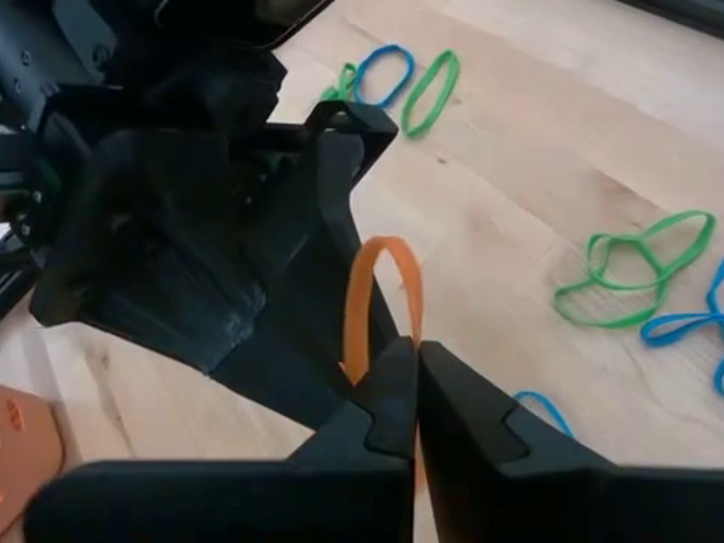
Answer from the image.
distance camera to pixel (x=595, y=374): 0.260 meters
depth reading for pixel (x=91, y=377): 0.428 meters
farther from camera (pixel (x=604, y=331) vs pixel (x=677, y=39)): pixel (x=677, y=39)
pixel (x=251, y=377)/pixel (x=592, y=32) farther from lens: pixel (x=592, y=32)
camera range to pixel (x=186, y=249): 0.112 meters
